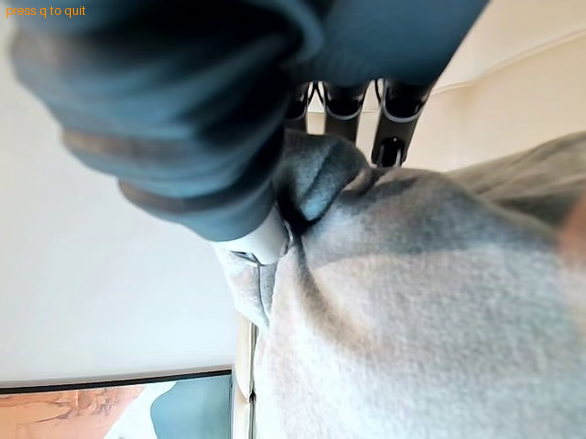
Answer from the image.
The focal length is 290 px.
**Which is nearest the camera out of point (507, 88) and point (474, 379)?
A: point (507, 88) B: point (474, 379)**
B

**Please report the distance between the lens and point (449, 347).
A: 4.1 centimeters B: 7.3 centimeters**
B

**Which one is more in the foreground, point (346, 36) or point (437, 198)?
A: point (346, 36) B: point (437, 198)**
A

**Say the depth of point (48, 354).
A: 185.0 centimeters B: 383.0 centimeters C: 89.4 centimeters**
C

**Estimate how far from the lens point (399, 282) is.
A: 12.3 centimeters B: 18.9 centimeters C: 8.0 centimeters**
C

